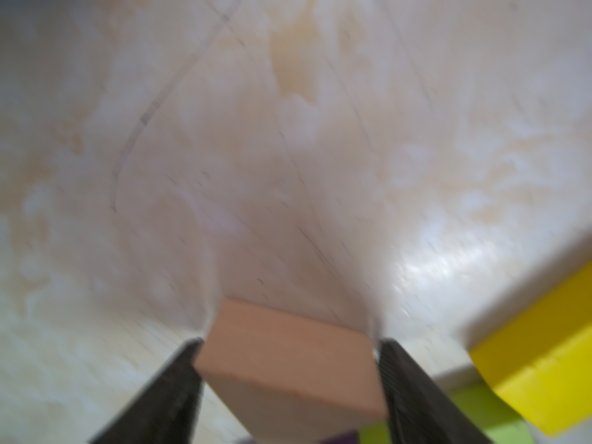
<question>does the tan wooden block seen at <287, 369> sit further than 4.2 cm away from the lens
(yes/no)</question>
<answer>yes</answer>
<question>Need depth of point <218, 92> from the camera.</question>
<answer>It's roughly 7.6 cm from the lens.</answer>
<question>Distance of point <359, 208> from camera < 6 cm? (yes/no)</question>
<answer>no</answer>
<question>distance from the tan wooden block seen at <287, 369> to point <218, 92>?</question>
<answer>Approximately 8.2 cm.</answer>
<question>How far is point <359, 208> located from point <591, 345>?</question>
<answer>Roughly 7.6 cm in a straight line.</answer>
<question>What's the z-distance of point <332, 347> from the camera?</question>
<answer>The depth is 9.2 cm.</answer>
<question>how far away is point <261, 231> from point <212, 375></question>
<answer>Best guess: 4.3 cm.</answer>
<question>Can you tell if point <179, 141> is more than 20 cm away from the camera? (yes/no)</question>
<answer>no</answer>
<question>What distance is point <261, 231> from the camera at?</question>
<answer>9.1 cm.</answer>
